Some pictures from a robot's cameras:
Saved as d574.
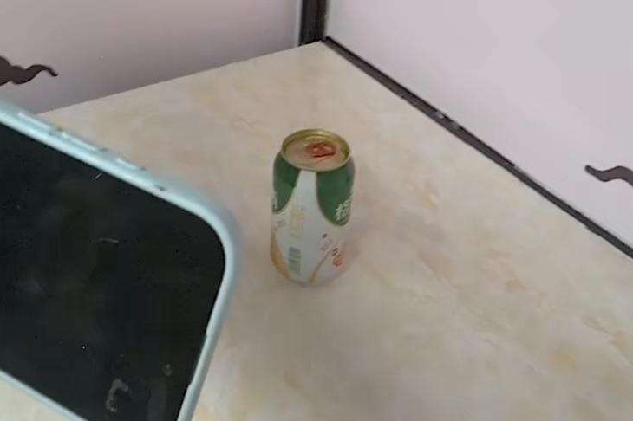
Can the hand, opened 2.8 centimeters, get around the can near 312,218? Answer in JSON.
{"answer": false}

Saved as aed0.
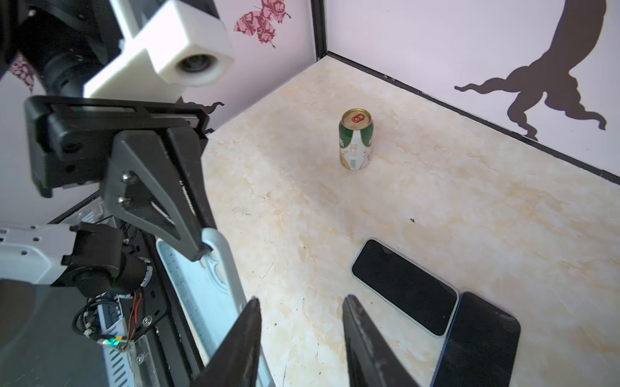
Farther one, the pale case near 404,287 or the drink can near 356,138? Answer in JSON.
{"answer": "drink can"}

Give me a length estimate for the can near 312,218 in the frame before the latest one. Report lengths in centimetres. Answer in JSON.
{"answer_cm": 12.2}

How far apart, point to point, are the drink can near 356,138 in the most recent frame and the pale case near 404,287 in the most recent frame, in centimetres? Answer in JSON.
{"answer_cm": 24.6}

